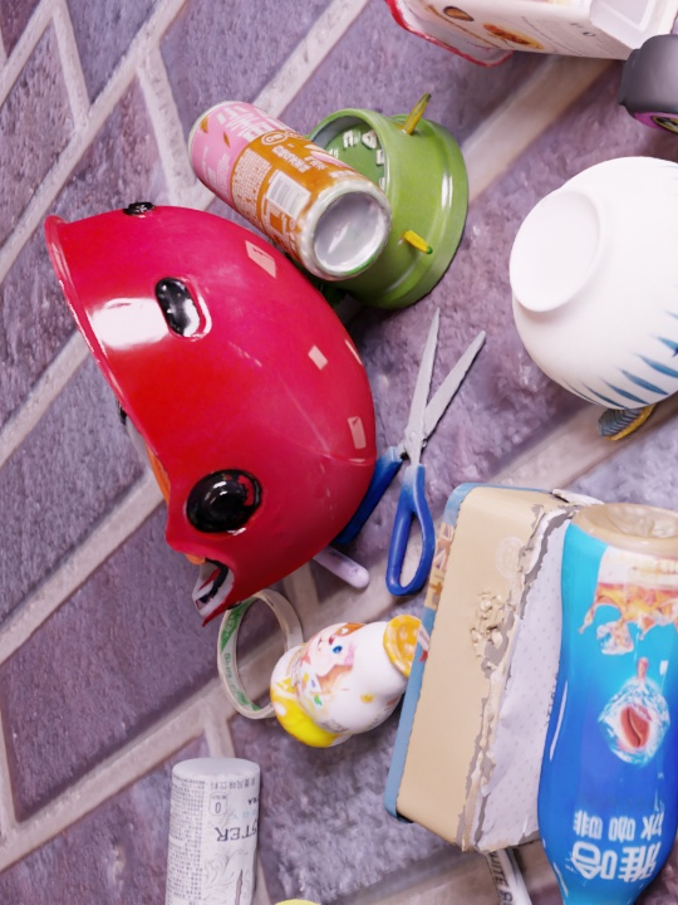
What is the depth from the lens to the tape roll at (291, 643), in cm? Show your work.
Edge pixels: (282, 594), (236, 711)
Physical span across the view ≈ 8.5 cm
Span in pixels = √((282 − 236)² + (711 − 594)²) = 126 px
Focal length ≈ 1150 px
Depth = focal length × physical span ÷ span in pixels = 1150 × 8.5 ÷ 126 = 77.6 cm
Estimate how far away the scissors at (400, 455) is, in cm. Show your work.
Edge pixels: (482, 331), (362, 588)
Physical span across the view ≈ 16.7 cm
Span in pixels = √((482 − 362)² + (588 − 331)²) = 284 px
Depth = focal length × physical span ÷ span in pixels = 1150 × 16.7 ÷ 284 = 67.6 cm
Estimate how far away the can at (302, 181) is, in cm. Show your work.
Edge pixels: (201, 114), (376, 260)
Physical span across the view ≈ 12.8 cm
Span in pixels = √((376 − 201)² + (260 − 114)²) = 228 px
Depth = focal length × physical span ÷ span in pixels = 1150 × 12.8 ÷ 228 = 64.6 cm
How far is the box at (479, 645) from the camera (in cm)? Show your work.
Edge pixels: (523, 487), (458, 847)
Physical span across the view ≈ 17.5 cm
Span in pixels = √((523 − 458)² + (847 − 487)²) = 366 px
Depth = focal length × physical span ÷ span in pixels = 1150 × 17.5 ÷ 366 = 55.0 cm
